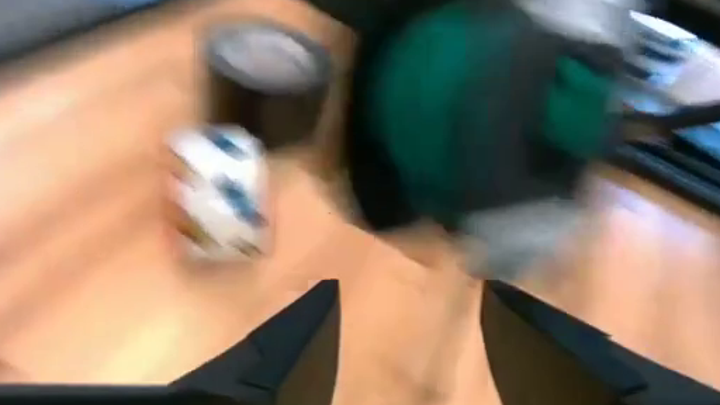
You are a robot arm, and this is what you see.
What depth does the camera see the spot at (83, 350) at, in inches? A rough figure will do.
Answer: 11 inches or so.
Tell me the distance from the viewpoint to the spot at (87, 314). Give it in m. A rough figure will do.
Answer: 0.29 meters, roughly.
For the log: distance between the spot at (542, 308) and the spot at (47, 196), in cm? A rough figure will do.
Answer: approx 38 centimeters
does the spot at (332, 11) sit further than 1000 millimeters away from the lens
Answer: no
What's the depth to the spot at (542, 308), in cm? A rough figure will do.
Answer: 8 centimeters.
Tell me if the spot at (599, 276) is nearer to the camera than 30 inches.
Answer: yes
